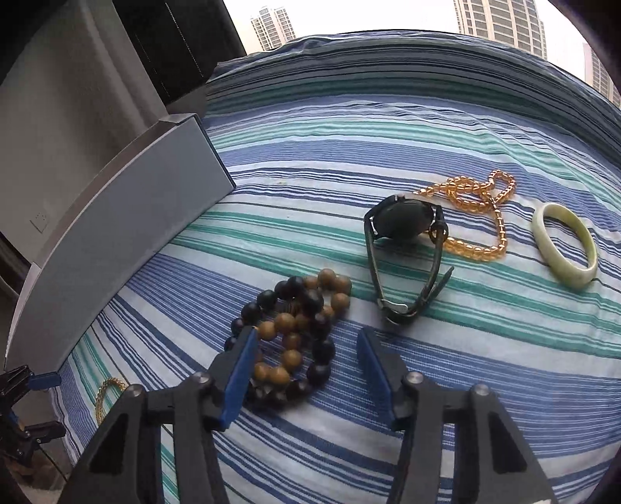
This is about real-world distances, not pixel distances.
* **measured distance the point at 141,180 to the point at 331,372:** 229mm
* **real distance the point at 454,218 to the point at 501,274:** 56mm
* **deeper object, the point at 141,180 vs the point at 331,372:** The point at 141,180
* **distance from camera to the point at 225,232:** 210mm
* **the point at 389,326 observed depth:** 124mm
